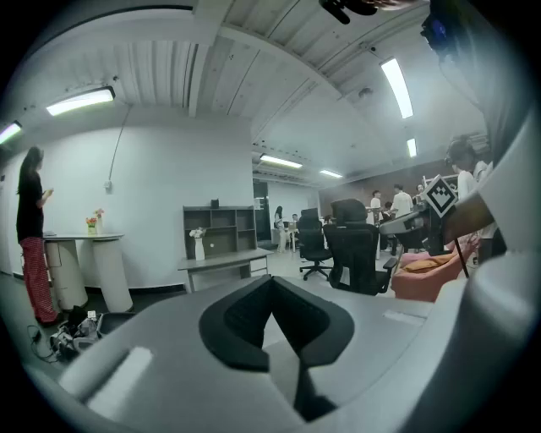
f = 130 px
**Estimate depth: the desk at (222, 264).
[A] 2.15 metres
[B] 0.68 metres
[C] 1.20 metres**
C

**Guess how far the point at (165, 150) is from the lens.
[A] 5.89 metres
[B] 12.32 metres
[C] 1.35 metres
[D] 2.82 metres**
C

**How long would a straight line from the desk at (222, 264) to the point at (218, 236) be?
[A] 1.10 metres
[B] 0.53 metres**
B

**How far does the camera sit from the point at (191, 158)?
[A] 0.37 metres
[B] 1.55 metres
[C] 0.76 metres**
B

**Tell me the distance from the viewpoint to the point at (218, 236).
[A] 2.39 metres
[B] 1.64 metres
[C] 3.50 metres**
B

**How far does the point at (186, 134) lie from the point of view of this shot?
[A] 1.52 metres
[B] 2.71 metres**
A

